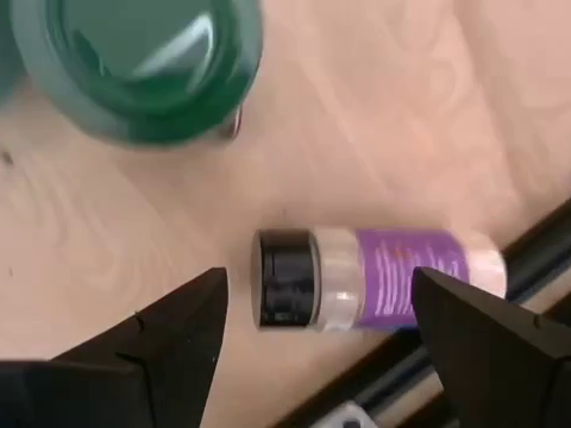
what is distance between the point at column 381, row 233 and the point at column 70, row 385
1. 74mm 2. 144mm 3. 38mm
2
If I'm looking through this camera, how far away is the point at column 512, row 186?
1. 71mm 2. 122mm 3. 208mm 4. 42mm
3
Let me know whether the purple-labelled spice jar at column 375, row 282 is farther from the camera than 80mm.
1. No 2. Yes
2
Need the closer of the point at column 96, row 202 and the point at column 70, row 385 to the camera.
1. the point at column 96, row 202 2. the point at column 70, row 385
2
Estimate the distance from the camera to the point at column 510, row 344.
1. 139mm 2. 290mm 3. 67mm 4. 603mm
3
